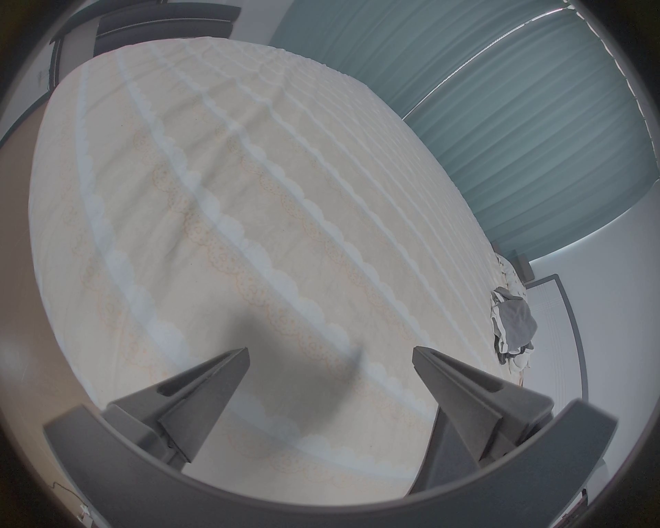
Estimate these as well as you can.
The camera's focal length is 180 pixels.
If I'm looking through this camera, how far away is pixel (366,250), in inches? 7.4 in.
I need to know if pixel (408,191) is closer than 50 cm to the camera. Yes.
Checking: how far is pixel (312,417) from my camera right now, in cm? 9.8 cm.
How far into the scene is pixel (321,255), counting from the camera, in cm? 15.3 cm.
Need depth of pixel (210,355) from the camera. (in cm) 8.3 cm.
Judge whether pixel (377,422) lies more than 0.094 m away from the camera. Yes.
